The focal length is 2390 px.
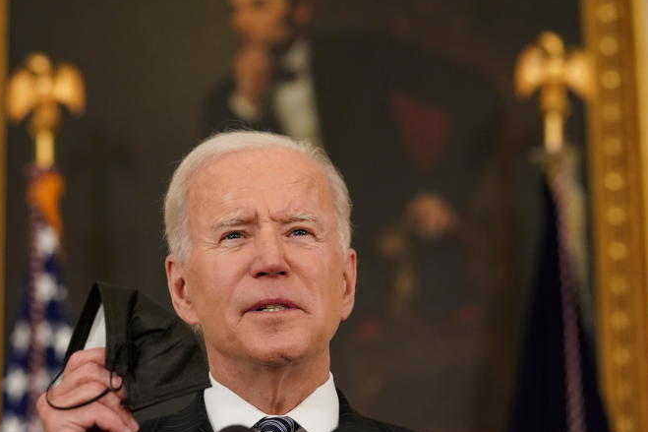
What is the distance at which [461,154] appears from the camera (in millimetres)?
10643

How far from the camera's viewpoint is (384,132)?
35.0ft

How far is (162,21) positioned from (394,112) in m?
1.16

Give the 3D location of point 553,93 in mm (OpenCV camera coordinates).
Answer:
(998, -531, 10442)

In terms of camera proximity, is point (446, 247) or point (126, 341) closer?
point (126, 341)

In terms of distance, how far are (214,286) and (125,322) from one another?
0.67m

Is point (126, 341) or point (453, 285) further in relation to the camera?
point (453, 285)

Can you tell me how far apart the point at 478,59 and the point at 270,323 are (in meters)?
6.24

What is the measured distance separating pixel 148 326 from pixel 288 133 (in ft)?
21.4

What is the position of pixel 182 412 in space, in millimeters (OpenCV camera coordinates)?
(-302, 419, 5087)

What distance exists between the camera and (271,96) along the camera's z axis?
10758 millimetres

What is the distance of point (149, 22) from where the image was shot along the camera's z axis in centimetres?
1095

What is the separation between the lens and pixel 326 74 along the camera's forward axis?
10.8 m

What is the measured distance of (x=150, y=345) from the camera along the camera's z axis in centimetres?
415

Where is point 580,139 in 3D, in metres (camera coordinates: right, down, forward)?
(1.14, -0.34, 10.65)

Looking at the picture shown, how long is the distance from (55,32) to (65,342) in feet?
5.39

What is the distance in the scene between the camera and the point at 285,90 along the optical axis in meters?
10.7

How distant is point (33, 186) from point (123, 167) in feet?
1.78

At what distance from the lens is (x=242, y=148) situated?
5.09m

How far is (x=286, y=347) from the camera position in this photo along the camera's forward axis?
4.64 meters
